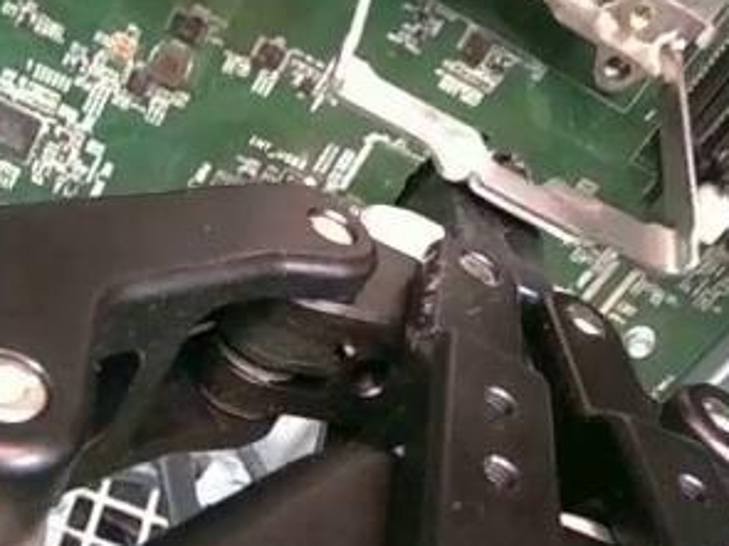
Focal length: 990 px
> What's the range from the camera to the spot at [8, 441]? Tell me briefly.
The distance from the camera to the spot at [8, 441] is 0.066 m.
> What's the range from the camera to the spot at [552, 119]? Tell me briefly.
The distance from the camera to the spot at [552, 119] is 0.200 m.
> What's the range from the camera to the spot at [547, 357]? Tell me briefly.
The distance from the camera to the spot at [547, 357] is 0.118 m.
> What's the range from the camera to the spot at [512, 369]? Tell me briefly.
The distance from the camera to the spot at [512, 369] is 0.098 m.
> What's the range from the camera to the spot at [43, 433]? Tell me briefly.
The distance from the camera to the spot at [43, 433] is 0.068 m.
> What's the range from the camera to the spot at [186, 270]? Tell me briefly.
The distance from the camera to the spot at [186, 270] is 0.094 m.
